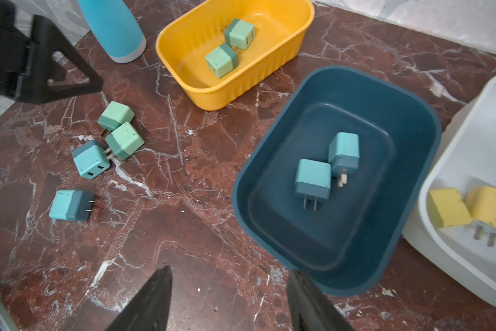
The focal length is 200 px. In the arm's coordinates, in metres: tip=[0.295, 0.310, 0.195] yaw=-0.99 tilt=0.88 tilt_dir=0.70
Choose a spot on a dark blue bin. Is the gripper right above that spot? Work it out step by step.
Dark blue bin: at (338, 242)
Going straight down, the gripper lands at: (249, 264)
Offset right in the picture ≈ 0.113 m
Offset up in the picture ≈ 0.024 m
Picture right, in the arm's axes = (cos(yaw), sin(yaw)) = (cos(-0.99), sin(-0.99)) = (0.549, -0.836)
Picture up, in the arm's axes = (-sin(yaw), cos(yaw)) = (0.836, 0.549)
Move = offset right · picture right + offset up · picture up = 0.113 · (0.549, -0.836) + 0.024 · (0.836, 0.549) = (0.082, -0.081) m
Target = tip + move = (0.295, 0.310) + (0.082, -0.081) = (0.377, 0.229) m
Distance to move = √(0.082² + (-0.081)²) = 0.115 m
Lined up (within 0.02 m)? 0.115 ≥ 0.02, so no
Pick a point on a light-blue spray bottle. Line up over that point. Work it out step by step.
Light-blue spray bottle: at (115, 27)
Going straight down, the gripper lands at: (249, 264)
Offset right in the picture ≈ -0.224 m
Offset up in the picture ≈ 0.356 m
Picture right, in the arm's axes = (cos(yaw), sin(yaw)) = (cos(-0.99), sin(-0.99)) = (0.549, -0.836)
Picture up, in the arm's axes = (-sin(yaw), cos(yaw)) = (0.836, 0.549)
Move = offset right · picture right + offset up · picture up = -0.224 · (0.549, -0.836) + 0.356 · (0.836, 0.549) = (0.175, 0.383) m
Target = tip + move = (0.295, 0.310) + (0.175, 0.383) = (0.470, 0.693) m
Distance to move = √(0.175² + 0.383²) = 0.421 m
Lined up to begin with (within 0.02 m)? 0.421 ≥ 0.02, so no
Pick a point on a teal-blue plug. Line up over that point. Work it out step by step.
Teal-blue plug: at (342, 157)
Going straight down, the gripper lands at: (249, 264)
Offset right in the picture ≈ 0.121 m
Offset up in the picture ≈ 0.115 m
Picture right, in the arm's axes = (cos(yaw), sin(yaw)) = (cos(-0.99), sin(-0.99)) = (0.549, -0.836)
Picture up, in the arm's axes = (-sin(yaw), cos(yaw)) = (0.836, 0.549)
Move = offset right · picture right + offset up · picture up = 0.121 · (0.549, -0.836) + 0.115 · (0.836, 0.549) = (0.163, -0.038) m
Target = tip + move = (0.295, 0.310) + (0.163, -0.038) = (0.458, 0.272) m
Distance to move = √(0.163² + (-0.038)²) = 0.167 m
Lined up to begin with (within 0.02 m)? 0.167 ≥ 0.02, so no
